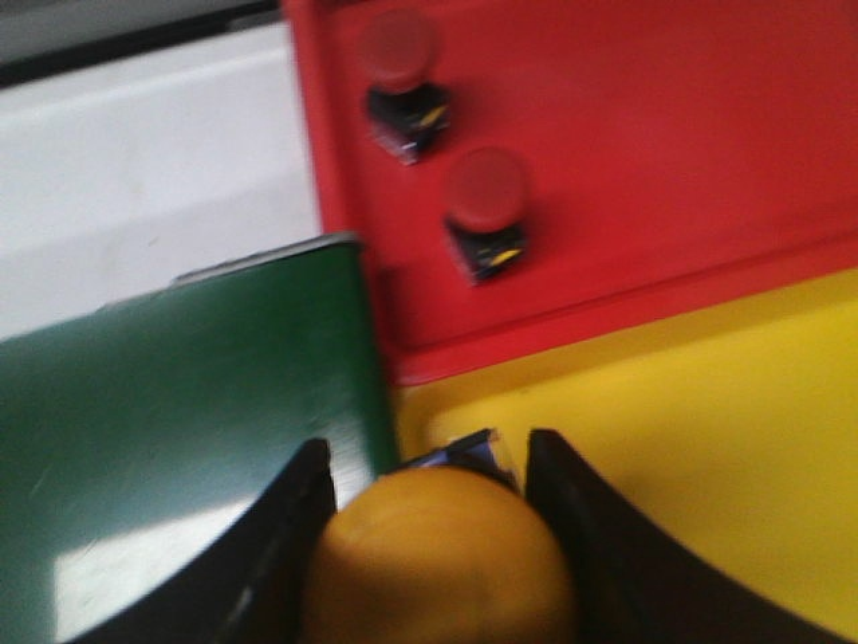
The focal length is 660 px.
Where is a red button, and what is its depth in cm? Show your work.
Location: (487, 181)
Opposite edges: (487, 148), (487, 232)
Size in the image = 232 − 148 = 84 px
Actual size ≈ 3.8 cm
Depth = focal length × actual size ÷ size in the image = 660 × 3.8 ÷ 84 = 29.9 cm
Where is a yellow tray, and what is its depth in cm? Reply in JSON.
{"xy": [716, 415], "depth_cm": 32.5}
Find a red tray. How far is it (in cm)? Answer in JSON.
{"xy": [684, 133], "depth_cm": 36.6}
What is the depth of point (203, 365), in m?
0.275
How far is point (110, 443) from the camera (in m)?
0.269
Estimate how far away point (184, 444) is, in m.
0.268
